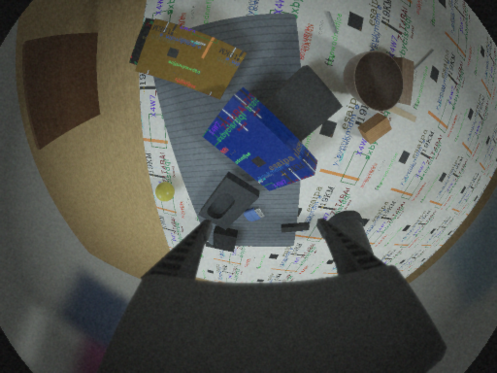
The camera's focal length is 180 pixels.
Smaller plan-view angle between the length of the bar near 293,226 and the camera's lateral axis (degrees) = 12 deg
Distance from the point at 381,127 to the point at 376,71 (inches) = 3 inches
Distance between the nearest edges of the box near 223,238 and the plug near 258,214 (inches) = 2 inches
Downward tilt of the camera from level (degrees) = 53 deg
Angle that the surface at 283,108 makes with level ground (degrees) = 0 deg
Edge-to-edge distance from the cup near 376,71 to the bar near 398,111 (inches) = 1 inch
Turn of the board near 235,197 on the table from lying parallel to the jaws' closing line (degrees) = 54 deg
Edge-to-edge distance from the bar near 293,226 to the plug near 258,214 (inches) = 2 inches
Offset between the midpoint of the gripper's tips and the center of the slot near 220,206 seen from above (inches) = 6 inches
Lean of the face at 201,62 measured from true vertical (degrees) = 71 deg
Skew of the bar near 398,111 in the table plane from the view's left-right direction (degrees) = 4 deg
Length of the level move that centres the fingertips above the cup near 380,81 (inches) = 7 inches
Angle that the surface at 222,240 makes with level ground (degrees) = 1 deg
